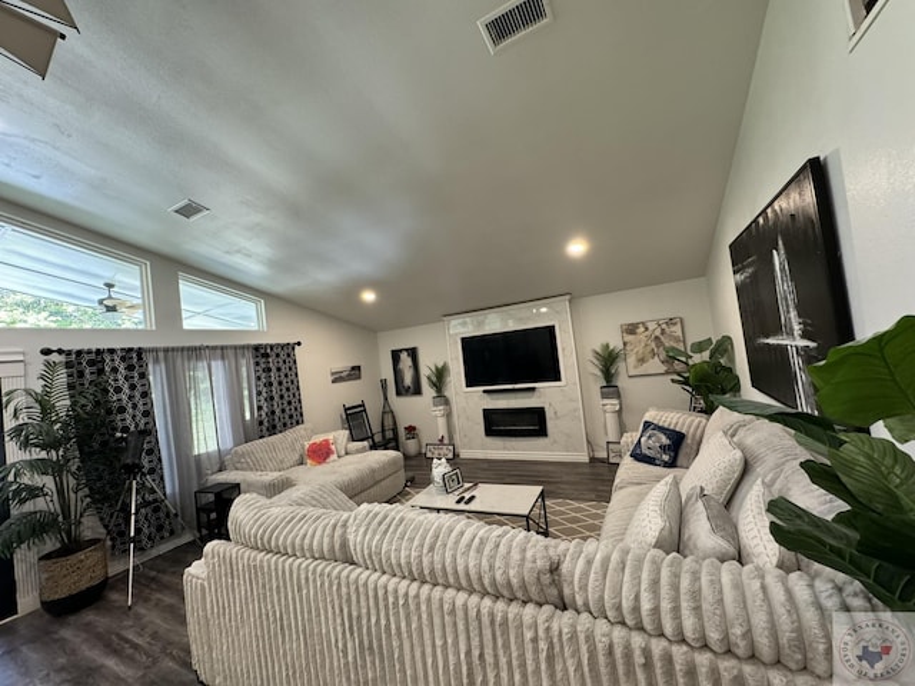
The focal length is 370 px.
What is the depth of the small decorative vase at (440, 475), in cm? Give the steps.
Edge pixels: (441, 457), (441, 491)
Actual size: about 28.2 cm
Size in pixels = 491 - 457 = 34 px
Distance = focal length * actual size / size in pixels = 370 * 28.2 / 34 = 306.9 cm
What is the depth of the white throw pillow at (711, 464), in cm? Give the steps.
Edge pixels: (726, 435), (684, 502)
Actual size: about 36.5 cm
Size in pixels = sqrt((726 - 684)^2 + (502 - 435)^2) = 79 px
Distance = focal length * actual size / size in pixels = 370 * 36.5 / 79 = 170.9 cm
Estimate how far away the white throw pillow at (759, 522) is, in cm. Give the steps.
Edge pixels: (754, 482), (793, 572)
Actual size: about 30.1 cm
Size in pixels = sqrt((793 - 754)^2 + (572 - 482)^2) = 98 px
Distance = focal length * actual size / size in pixels = 370 * 30.1 / 98 = 113.6 cm
